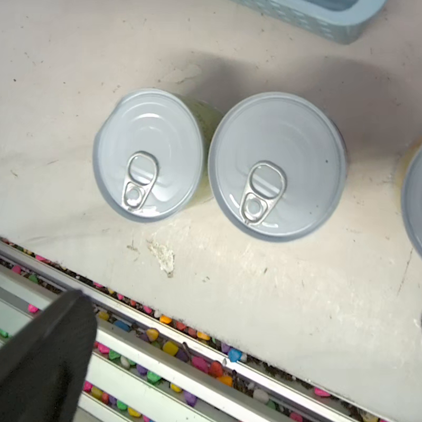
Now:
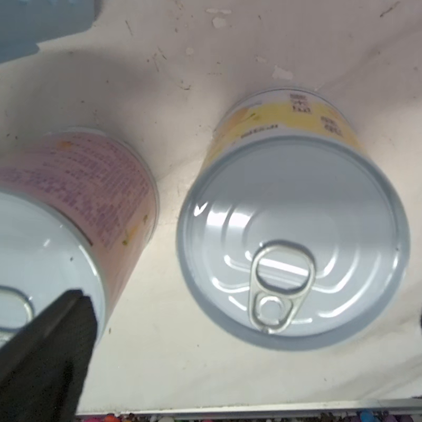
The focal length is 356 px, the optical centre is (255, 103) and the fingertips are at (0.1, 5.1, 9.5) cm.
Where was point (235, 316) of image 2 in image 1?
out of view
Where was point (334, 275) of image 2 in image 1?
out of view
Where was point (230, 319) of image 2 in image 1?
out of view
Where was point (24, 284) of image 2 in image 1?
[288, 168]
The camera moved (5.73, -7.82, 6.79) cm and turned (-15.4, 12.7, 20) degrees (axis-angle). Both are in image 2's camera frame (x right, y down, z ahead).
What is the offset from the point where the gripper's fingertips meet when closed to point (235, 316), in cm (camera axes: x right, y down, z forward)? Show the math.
In image 1: out of view, so can't triangulate
Estimated depth ≈ 12.5 cm
Right of the camera ≈ -0.7 cm
Down from the camera ≈ 7.0 cm
Offset = (right, down, depth) − fingertips = (-0.7, 7.0, 12.5) − (0.1, 5.1, 9.5) = (-0.8, 1.9, 3.0) cm
Is that point where the fingertips would close? no
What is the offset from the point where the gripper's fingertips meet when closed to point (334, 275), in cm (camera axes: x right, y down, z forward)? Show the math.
In image 1: out of view, so can't triangulate
Estimated depth ≈ 12.0 cm
Right of the camera ≈ 2.7 cm
Down from the camera ≈ 5.4 cm
Offset = (right, down, depth) − fingertips = (2.7, 5.4, 12.0) − (0.1, 5.1, 9.5) = (2.6, 0.3, 2.5) cm
Is that point where the fingertips would close? no
